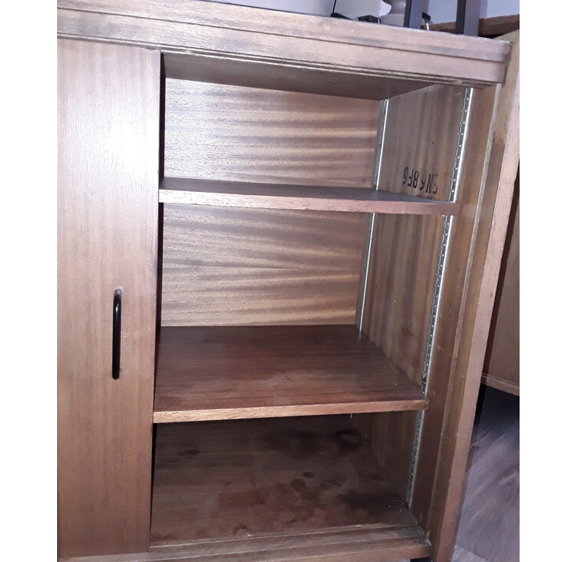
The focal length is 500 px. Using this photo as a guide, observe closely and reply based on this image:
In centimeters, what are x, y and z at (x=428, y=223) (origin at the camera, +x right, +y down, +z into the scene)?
(31, -12, 104)

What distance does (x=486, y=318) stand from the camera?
89 cm

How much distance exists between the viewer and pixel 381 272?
4.21 feet

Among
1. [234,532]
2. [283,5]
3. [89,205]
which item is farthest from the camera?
[283,5]

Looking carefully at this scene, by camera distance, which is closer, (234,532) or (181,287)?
(234,532)

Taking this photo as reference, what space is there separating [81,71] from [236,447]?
3.10 feet

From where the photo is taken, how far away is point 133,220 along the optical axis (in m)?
0.78

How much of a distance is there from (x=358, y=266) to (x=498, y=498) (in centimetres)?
77

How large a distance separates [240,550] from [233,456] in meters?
0.30

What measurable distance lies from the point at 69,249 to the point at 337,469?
0.83 m

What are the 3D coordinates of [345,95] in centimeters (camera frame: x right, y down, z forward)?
(16, -45, 120)

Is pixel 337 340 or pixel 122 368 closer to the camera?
pixel 122 368

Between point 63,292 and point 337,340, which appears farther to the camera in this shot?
point 337,340

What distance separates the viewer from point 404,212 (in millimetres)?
883

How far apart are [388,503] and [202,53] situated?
0.98m

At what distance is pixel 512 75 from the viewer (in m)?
0.79

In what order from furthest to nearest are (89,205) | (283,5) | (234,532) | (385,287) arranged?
(283,5) → (385,287) → (234,532) → (89,205)

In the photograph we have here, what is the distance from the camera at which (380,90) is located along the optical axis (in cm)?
109

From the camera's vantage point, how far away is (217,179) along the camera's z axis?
123cm

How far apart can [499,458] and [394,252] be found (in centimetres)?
87

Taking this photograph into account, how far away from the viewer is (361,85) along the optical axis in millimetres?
1007

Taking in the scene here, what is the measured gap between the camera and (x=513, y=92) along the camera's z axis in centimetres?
79

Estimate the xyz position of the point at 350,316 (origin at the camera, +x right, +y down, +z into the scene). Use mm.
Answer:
(199, 101, 1431)
